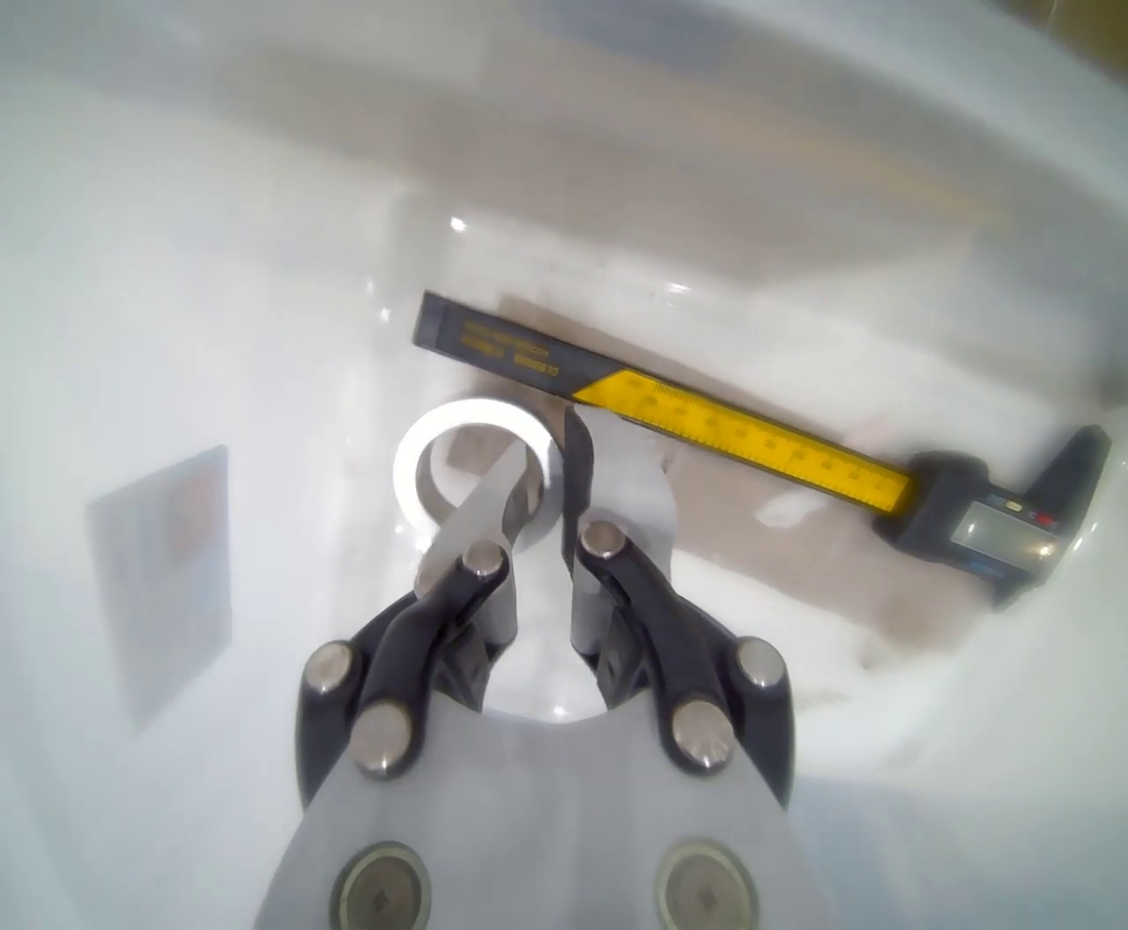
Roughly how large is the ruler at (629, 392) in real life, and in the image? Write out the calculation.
Real size ≈ 16.2 cm
Edge pixels: (419, 317), (905, 492)
Apparent size = √((905 - 419)² + (492 - 317)²) = 517 px
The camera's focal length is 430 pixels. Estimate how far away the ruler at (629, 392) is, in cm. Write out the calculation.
Depth = focal length × real size / apparent size = 430 × 16.2 / 517 = 13.5 cm
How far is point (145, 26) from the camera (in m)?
0.108
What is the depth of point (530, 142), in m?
0.115
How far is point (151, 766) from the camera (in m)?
0.208
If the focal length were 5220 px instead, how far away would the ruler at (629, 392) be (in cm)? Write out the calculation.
Depth = focal length × real size / apparent size = 5220 × 16.2 / 517 = 163.6 cm
